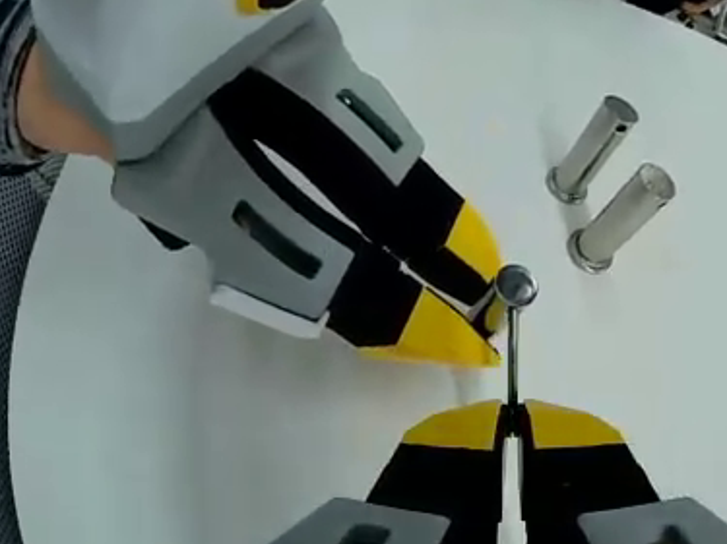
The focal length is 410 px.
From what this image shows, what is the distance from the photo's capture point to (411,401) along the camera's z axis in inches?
6.22

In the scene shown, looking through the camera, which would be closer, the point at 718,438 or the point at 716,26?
the point at 718,438

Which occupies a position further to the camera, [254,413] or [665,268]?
[665,268]

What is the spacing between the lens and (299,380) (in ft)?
0.527

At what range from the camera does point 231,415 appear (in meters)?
0.153

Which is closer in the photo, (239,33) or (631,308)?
(239,33)

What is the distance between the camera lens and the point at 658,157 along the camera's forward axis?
0.753 ft

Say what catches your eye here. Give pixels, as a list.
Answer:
- cotter pin (514, 355)

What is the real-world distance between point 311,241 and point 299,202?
1.2cm

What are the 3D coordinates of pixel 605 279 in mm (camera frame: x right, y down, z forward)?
(122, 6, 184)

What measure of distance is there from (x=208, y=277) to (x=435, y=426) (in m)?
0.124

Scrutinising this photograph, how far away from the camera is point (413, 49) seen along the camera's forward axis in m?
0.259

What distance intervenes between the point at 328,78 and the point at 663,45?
17.48 inches

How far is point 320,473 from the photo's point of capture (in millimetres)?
145

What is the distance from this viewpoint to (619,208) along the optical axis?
0.500ft

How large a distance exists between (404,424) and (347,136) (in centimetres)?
10.8

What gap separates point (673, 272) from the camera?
0.187 meters

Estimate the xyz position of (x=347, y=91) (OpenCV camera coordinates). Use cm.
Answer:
(-0.7, -5.5, 11.9)
